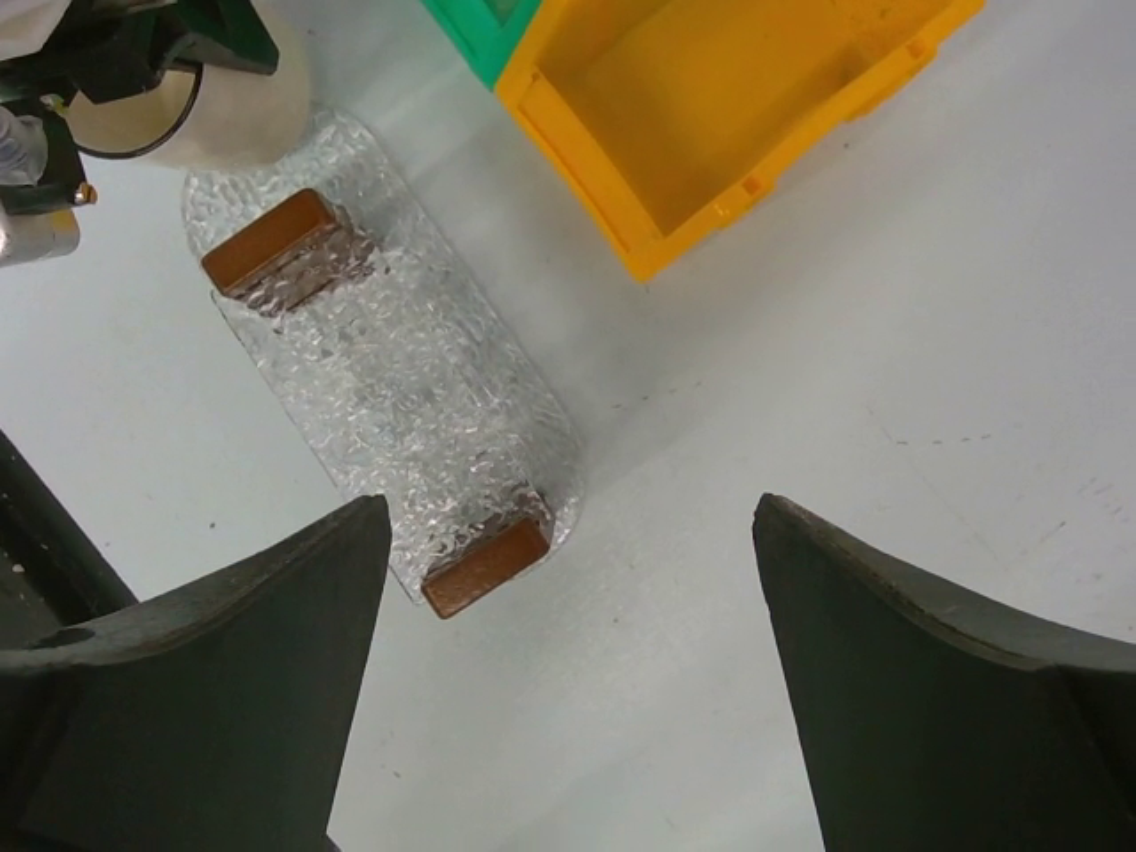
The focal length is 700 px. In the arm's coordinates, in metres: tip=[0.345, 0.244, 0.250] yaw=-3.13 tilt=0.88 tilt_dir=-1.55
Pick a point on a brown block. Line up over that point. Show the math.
Brown block: pixel (455, 586)
Spot straight below the gripper: (579, 456)
Offset right in the image ≈ -0.056 m
Offset up in the image ≈ -0.053 m
Image right, in the arm's axes = (cos(yaw), sin(yaw)) = (cos(-3.13), sin(-3.13)) = (-1.000, -0.012)
Image up, in the arm's axes = (-sin(yaw), cos(yaw)) = (0.012, -1.000)
Move = offset right * image right + offset up * image up = -0.056 * (-1.000, -0.012) + (-0.053) * (0.012, -1.000) = (0.055, 0.054) m
New position = tip + move = (0.345, 0.244) + (0.055, 0.054) = (0.400, 0.298) m
Length of the move = sqrt(0.055^2 + 0.054^2) = 0.077 m
Lined up before moving (within 0.02 m)? 0.077 >= 0.02, so no
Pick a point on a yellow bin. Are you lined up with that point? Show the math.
Yellow bin: pixel (671, 107)
Spot straight below the gripper: (579, 456)
Offset right in the image ≈ 0.050 m
Offset up in the image ≈ 0.187 m
Image right, in the arm's axes = (cos(yaw), sin(yaw)) = (cos(-3.13), sin(-3.13)) = (-1.000, -0.012)
Image up, in the arm's axes = (-sin(yaw), cos(yaw)) = (0.012, -1.000)
Move = offset right * image right + offset up * image up = 0.050 * (-1.000, -0.012) + 0.187 * (0.012, -1.000) = (-0.048, -0.188) m
New position = tip + move = (0.345, 0.244) + (-0.048, -0.188) = (0.297, 0.056) m
Length of the move = sqrt((-0.048)^2 + (-0.188)^2) = 0.194 m
Lined up (within 0.02 m)? 0.194 >= 0.02, so no
